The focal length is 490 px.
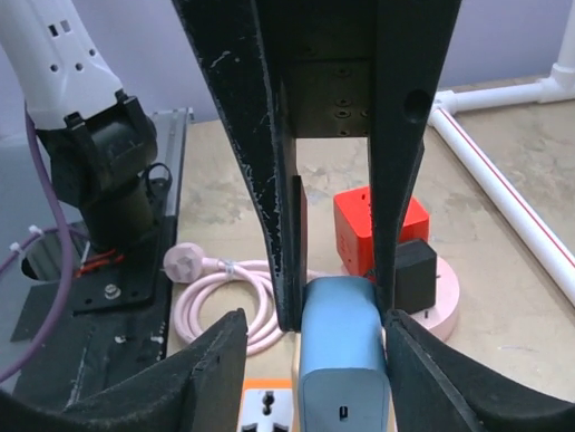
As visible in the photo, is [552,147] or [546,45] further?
[546,45]

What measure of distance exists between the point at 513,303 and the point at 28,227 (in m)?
0.499

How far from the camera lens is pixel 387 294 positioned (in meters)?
0.159

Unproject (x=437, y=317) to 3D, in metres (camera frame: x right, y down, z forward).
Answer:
(0.112, 0.075, 0.352)

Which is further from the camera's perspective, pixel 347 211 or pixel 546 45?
pixel 546 45

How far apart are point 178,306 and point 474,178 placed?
0.345m

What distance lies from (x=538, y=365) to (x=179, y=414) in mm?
353

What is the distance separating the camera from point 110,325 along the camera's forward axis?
42.2 cm

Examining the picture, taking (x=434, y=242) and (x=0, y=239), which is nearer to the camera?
(x=434, y=242)

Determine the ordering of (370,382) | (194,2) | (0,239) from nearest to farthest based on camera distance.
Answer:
(194,2) → (370,382) → (0,239)

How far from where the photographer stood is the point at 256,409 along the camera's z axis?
1.026ft

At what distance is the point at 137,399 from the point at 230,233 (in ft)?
1.441

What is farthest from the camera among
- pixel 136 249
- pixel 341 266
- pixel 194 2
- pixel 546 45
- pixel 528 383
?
pixel 546 45

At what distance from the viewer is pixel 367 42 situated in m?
0.147

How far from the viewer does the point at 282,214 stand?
5.95 inches

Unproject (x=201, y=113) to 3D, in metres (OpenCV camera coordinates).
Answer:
(-0.130, -0.156, 0.748)

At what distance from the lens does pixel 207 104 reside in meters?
0.743

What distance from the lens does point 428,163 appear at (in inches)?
22.36

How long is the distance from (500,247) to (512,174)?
128 mm

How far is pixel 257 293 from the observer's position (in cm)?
41.9

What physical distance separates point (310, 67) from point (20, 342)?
376mm

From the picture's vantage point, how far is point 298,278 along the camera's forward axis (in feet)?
0.527

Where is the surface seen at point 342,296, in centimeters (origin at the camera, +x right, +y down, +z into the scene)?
(1.8, 2.6, 15.9)
